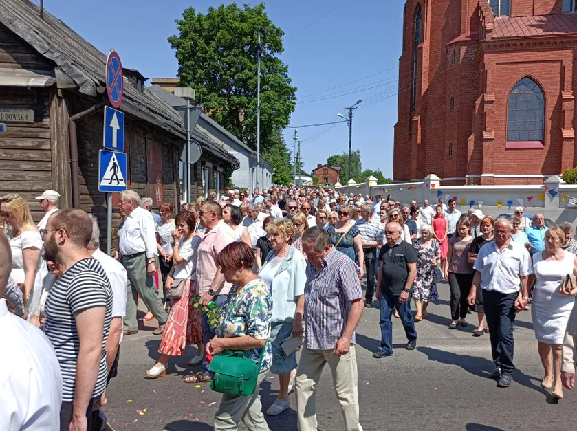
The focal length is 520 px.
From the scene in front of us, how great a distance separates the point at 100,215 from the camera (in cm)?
1030

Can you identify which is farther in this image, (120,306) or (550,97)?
(550,97)

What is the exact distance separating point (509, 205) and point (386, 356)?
18.1m

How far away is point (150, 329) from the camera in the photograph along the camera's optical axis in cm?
788

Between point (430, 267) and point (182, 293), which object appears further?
point (430, 267)

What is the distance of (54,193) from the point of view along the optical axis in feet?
21.8

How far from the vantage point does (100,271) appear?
301cm

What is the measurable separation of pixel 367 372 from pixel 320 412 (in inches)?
50.5

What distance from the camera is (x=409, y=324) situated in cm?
692

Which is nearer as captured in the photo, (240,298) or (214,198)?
(240,298)

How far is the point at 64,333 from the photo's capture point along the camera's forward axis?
2.80 metres

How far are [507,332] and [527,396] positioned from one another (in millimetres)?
709

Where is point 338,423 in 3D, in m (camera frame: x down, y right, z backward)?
(1.88, 0.45, -4.64)

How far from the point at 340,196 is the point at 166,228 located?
8.85m

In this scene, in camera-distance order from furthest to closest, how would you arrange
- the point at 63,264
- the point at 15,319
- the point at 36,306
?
1. the point at 36,306
2. the point at 63,264
3. the point at 15,319

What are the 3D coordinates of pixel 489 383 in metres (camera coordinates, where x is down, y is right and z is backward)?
(1.87, 2.24, -5.68)

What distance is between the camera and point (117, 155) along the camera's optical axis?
7.21 metres

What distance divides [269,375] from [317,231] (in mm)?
2526

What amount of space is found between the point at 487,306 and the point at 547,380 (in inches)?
38.8

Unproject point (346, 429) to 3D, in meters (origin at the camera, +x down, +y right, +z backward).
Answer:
(1.70, 0.46, -4.07)

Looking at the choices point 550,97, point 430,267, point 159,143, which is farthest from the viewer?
point 550,97

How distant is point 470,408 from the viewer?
195 inches

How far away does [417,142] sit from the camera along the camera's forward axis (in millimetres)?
37529
